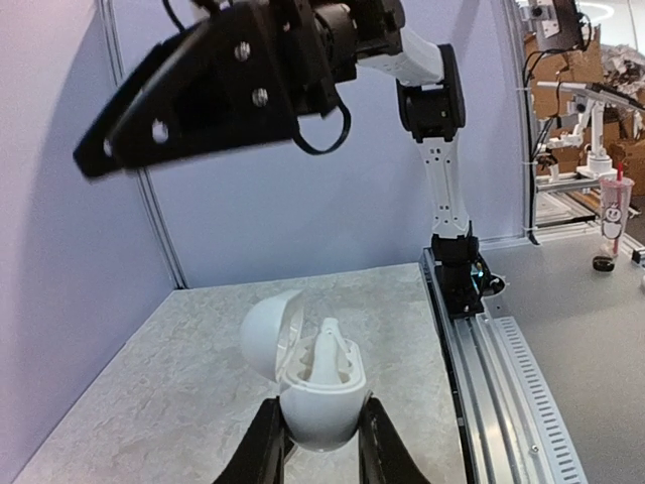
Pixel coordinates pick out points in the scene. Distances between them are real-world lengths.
- need distance pixel (121, 429) to pixel (370, 287)
- ~0.586 meters.
- Report the point-to-point distance between pixel (194, 332) and pixel (474, 186).
- ~0.751 meters.
- Of pixel (474, 186) and pixel (112, 395), which sits deeper in the scene?
- Pixel (474, 186).
- Estimate depth: pixel (121, 429).
- ~0.459 meters.
- closest to cam between pixel (194, 332) and pixel (47, 329)?
- Pixel (47, 329).
- What's the distance to pixel (370, 287) from the camera position?
- ~0.761 meters.
